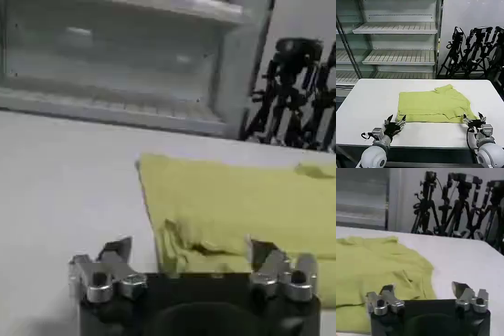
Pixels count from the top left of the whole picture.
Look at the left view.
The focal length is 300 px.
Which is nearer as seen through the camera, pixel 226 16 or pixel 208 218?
pixel 208 218

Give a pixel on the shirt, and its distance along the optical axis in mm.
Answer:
(308, 228), 317 mm

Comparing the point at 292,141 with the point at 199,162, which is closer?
the point at 199,162

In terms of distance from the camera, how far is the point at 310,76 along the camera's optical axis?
39.94 inches

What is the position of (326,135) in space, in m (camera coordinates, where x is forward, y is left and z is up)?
(1.246, -0.662, 0.135)

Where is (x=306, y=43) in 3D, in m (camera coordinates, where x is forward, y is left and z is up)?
(1.034, -0.478, 0.430)

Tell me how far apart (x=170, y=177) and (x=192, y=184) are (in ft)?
0.096

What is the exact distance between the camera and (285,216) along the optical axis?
339 millimetres

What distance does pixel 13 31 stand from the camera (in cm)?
121.8

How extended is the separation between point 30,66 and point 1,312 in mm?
1300

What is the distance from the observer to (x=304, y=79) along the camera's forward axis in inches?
40.31

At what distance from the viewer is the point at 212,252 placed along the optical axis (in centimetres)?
25.5

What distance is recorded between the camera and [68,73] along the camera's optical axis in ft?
4.233

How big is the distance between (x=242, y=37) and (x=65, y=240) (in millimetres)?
971

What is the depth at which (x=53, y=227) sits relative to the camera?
0.823ft

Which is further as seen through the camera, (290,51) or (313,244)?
(290,51)

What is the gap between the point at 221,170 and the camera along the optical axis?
44.1 cm

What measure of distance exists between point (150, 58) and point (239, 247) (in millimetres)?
1179
